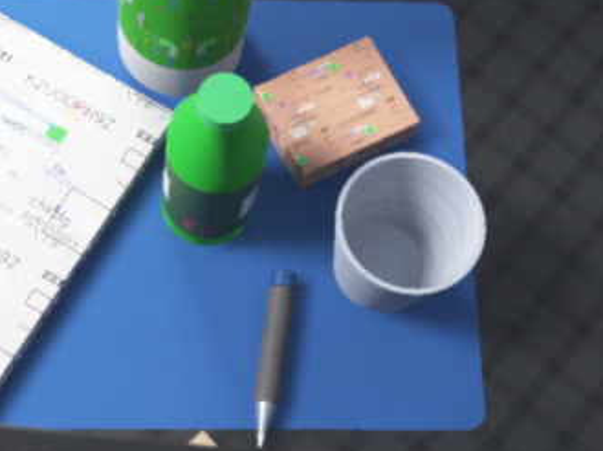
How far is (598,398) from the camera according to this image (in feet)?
2.614

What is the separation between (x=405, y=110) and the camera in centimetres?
81.9

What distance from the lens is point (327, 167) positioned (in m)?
0.804

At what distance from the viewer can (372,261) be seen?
803 millimetres

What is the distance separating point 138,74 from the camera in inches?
32.22

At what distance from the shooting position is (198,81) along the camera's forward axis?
811mm

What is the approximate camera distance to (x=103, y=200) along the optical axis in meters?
0.775
